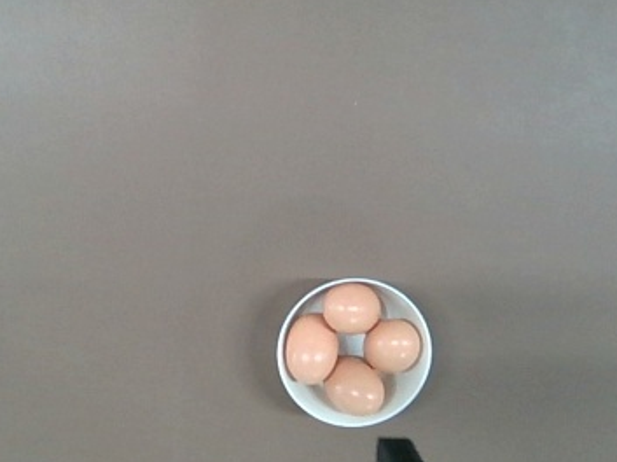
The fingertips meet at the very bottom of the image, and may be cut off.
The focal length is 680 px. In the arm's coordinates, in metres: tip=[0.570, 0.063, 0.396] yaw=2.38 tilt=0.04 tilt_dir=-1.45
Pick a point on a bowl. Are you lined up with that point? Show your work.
Bowl: pixel (404, 385)
Where the gripper would land: (226, 235)
Error right in the image ≈ 0.139 m
Error up in the image ≈ -0.117 m
Image right, in the arm's axes = (cos(yaw), sin(yaw)) = (cos(2.38), sin(2.38)) = (-0.724, 0.690)
Image up, in the arm's axes = (-sin(yaw), cos(yaw)) = (-0.690, -0.724)
Move = error right × image right + error up × image up = 0.139 × (-0.724, 0.690) + (-0.117) × (-0.690, -0.724) = (-0.020, 0.181) m
Target = tip + move = (0.570, 0.063) + (-0.020, 0.181) = (0.550, 0.244) m
Distance to move = √((-0.020)² + 0.181²) = 0.182 m
Lined up (within 0.02 m)? 0.182 ≥ 0.02, so no
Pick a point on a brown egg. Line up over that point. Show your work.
Brown egg: pixel (392, 343)
Where the gripper would land: (226, 235)
Error right in the image ≈ 0.128 m
Error up in the image ≈ -0.080 m
Image right, in the arm's axes = (cos(yaw), sin(yaw)) = (cos(2.38), sin(2.38)) = (-0.724, 0.690)
Image up, in the arm's axes = (-sin(yaw), cos(yaw)) = (-0.690, -0.724)
Move = error right × image right + error up × image up = 0.128 × (-0.724, 0.690) + (-0.080) × (-0.690, -0.724) = (-0.037, 0.146) m
Target = tip + move = (0.570, 0.063) + (-0.037, 0.146) = (0.533, 0.209) m
Distance to move = √((-0.037)² + 0.146²) = 0.151 m
Lined up already (within 0.02 m)? 0.151 ≥ 0.02, so no
